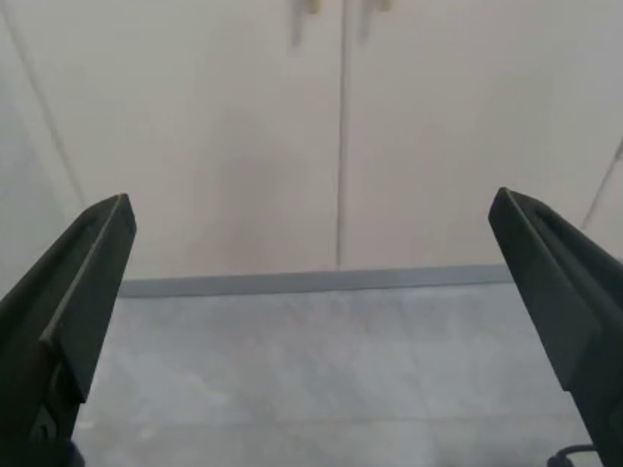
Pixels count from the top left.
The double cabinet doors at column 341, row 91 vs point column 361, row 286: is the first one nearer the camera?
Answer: Yes
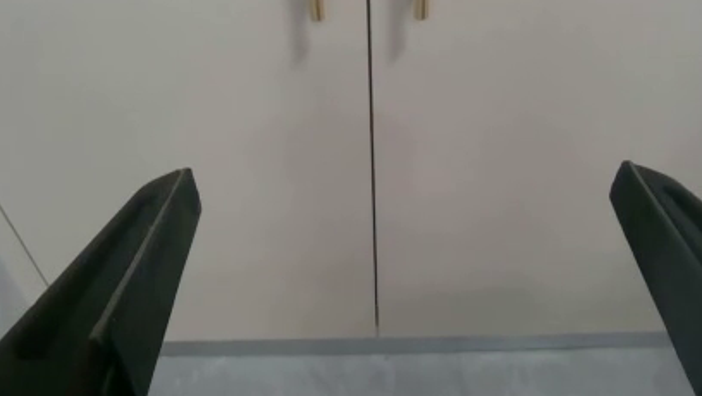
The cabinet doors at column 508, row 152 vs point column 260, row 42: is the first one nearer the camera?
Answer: No
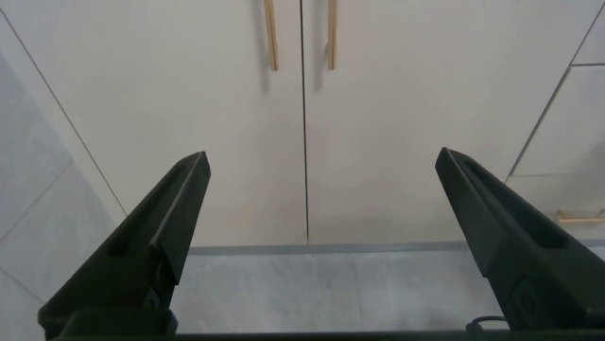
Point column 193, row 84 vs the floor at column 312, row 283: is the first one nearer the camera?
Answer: Yes
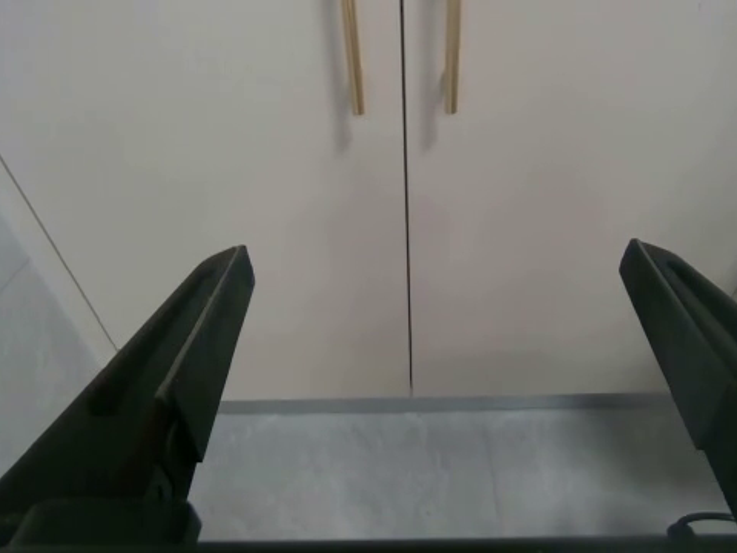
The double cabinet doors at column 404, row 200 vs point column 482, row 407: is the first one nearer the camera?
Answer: Yes
